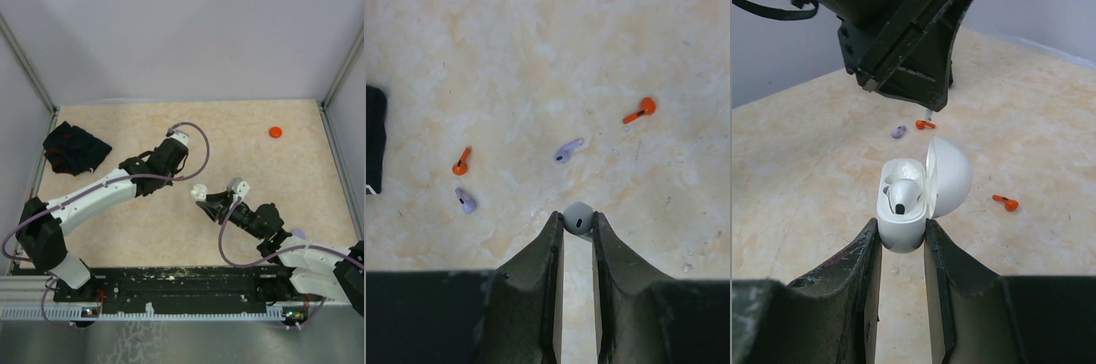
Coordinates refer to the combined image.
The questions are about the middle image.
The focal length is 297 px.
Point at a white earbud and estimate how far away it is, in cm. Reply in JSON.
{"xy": [577, 216], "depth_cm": 13.9}
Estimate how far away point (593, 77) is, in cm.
28.7
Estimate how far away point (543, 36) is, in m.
0.297
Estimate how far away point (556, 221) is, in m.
0.131
